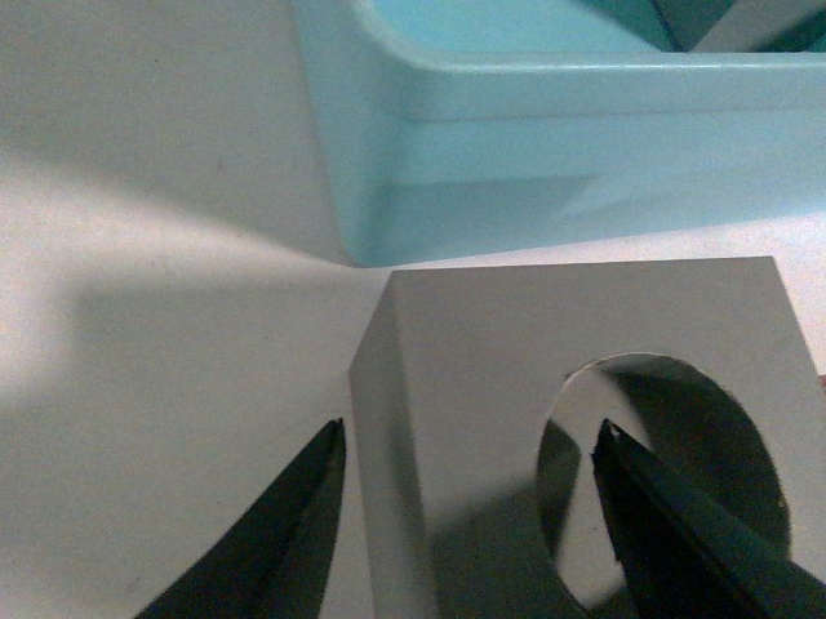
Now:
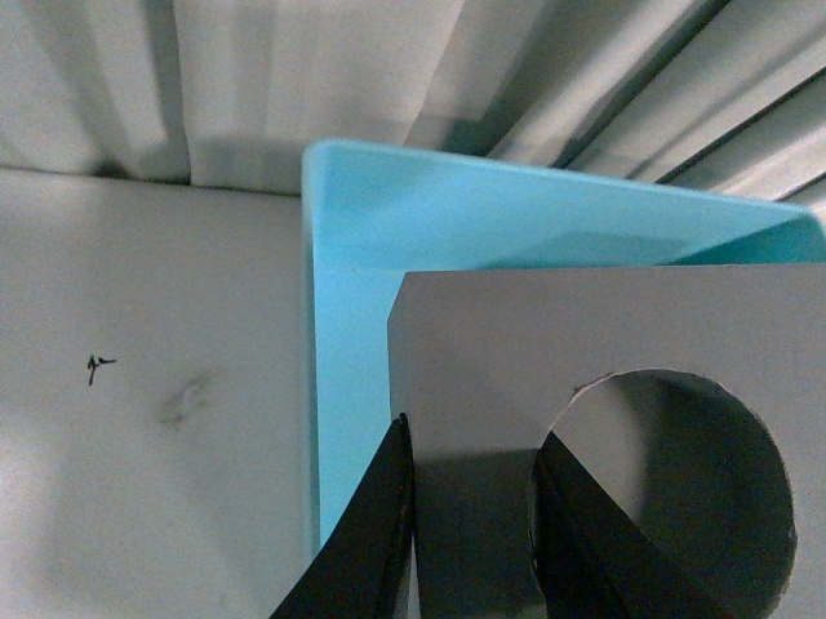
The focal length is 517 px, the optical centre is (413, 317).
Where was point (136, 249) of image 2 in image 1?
out of view
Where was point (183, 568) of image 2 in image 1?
[168, 131]
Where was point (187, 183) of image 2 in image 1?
out of view
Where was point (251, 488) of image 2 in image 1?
[240, 55]
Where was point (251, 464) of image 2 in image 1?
[236, 32]
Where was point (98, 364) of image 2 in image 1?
out of view
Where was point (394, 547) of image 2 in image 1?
on the gripper
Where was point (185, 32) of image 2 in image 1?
out of view
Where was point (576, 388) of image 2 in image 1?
moved
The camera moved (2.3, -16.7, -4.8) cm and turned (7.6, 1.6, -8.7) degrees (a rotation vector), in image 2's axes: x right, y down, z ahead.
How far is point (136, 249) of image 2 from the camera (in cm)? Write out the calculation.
Same point in image 1: out of view, so can't triangulate
Depth by eye: about 28.4 cm
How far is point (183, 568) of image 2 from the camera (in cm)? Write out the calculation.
Same point in image 1: (168, 131)
Lens distortion: small
Corrected for the turn = (168, 131) rotated by (-7.6, -1.6, 8.7) degrees = (186, 169)
Parallax in y = 169 - 568 = -399 px
Pixels from centre = 169 - 317 = -148 px
Depth = (focal length * move down - pixels from centre * move ahead) / parallax = (517 * (-16.7) - (-148) * (-4.8)) / (-399) = (-8633.9 - 710.4) / (-399) = -9344.3 / (-399) = 23.4 cm
